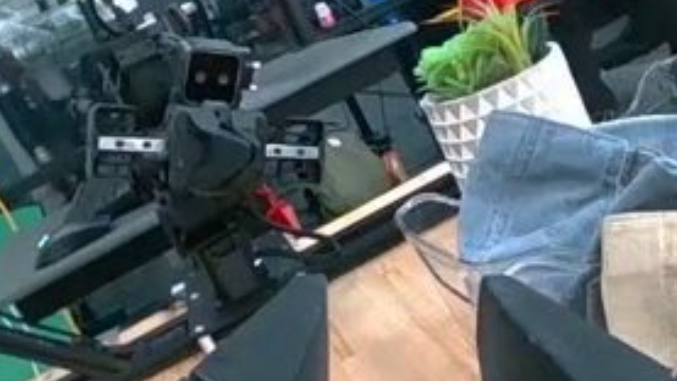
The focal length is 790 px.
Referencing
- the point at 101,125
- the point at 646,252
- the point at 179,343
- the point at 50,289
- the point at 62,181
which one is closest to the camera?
the point at 646,252

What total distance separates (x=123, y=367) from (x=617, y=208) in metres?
0.513

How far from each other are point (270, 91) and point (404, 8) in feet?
8.816

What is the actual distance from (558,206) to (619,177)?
4.4 centimetres

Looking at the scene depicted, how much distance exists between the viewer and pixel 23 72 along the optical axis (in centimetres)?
352.2

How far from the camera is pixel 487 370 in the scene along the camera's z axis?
102 mm

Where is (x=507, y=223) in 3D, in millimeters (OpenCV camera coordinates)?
(107, 21, 504)

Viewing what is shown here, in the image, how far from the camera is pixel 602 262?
0.378m

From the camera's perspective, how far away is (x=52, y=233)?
3.944 ft

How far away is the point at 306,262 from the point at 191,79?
0.242 metres

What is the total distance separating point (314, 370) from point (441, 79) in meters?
0.633

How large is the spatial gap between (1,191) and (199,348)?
10.235 ft

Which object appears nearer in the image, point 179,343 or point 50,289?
point 179,343

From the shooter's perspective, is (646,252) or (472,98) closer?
(646,252)

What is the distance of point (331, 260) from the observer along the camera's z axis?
77.9 centimetres

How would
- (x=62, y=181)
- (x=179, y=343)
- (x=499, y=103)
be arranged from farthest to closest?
(x=62, y=181) > (x=179, y=343) > (x=499, y=103)

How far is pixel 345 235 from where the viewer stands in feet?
2.694

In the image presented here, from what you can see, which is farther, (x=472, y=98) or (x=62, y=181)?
(x=62, y=181)

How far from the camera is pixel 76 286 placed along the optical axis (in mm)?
1122

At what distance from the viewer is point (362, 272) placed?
75.6 centimetres

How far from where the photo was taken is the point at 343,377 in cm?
58.0

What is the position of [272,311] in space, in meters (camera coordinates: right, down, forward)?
(-0.008, 0.014, 0.091)

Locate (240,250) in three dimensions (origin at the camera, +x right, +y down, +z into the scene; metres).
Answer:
(-0.093, 0.057, 0.759)
